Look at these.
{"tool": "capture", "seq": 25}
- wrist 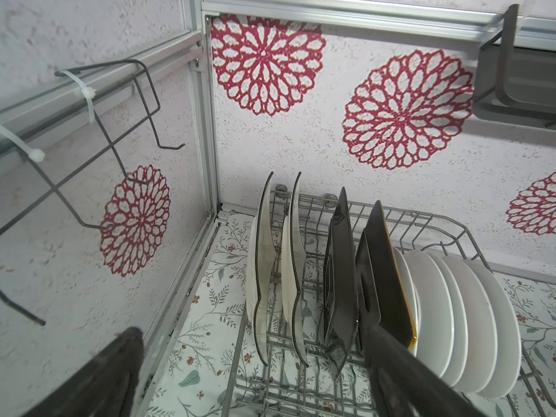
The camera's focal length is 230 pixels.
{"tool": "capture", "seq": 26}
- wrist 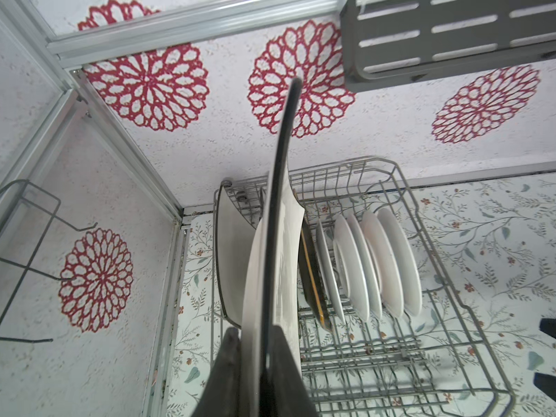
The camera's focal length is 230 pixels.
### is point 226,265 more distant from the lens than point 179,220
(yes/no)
No

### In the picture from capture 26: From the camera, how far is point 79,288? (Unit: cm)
About 35.5 cm

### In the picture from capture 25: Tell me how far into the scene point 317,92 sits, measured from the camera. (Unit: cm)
About 44.7 cm

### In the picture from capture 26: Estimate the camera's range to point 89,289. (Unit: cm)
About 37.4 cm

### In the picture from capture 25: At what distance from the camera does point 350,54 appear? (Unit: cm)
About 40.1 cm

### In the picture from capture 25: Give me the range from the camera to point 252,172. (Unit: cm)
About 58.7 cm

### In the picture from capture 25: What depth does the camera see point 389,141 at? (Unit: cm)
About 49.0 cm

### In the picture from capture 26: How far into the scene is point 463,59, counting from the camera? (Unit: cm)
About 31.9 cm

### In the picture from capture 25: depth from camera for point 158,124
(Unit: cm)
About 35.8 cm

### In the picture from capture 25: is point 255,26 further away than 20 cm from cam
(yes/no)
Yes

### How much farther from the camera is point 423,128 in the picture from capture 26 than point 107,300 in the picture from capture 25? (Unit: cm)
22.9 cm

